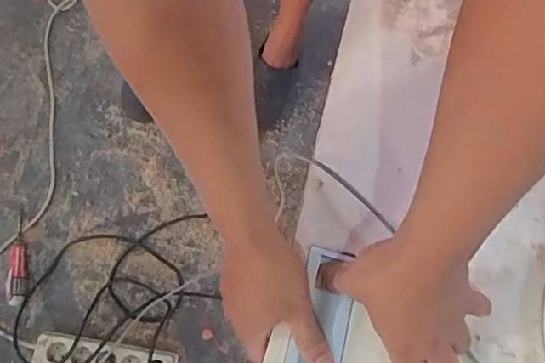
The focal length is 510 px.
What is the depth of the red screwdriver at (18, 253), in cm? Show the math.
Edges: (22, 211), (12, 307)
Real size across the line of sight ≈ 18.8 cm
Size in the image = √((22 − 12)² + (307 − 211)²) = 97 px
Depth = focal length × real size ÷ size in the image = 510 × 18.8 ÷ 97 = 98.8 cm
